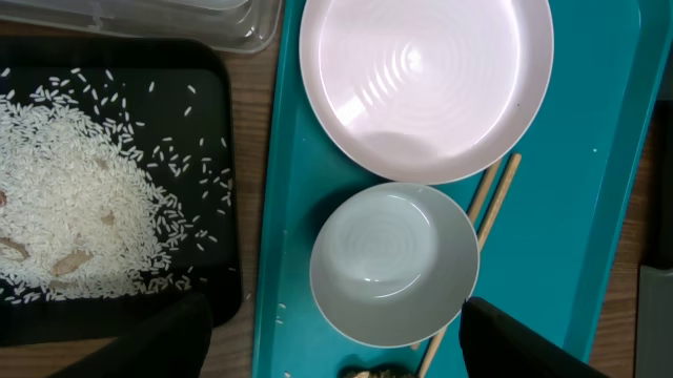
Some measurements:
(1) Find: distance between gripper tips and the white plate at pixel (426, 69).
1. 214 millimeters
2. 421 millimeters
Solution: 1. 214 millimeters
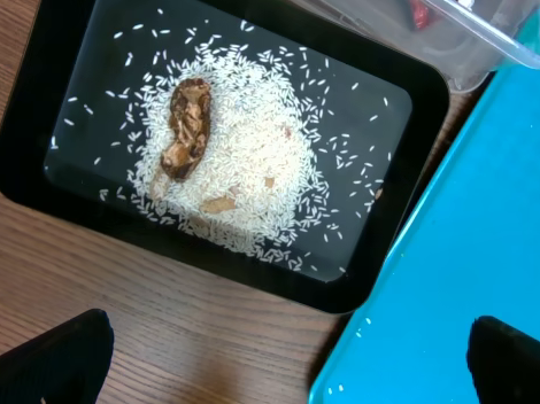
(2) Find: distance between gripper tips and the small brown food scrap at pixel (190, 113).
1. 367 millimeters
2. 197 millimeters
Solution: 2. 197 millimeters
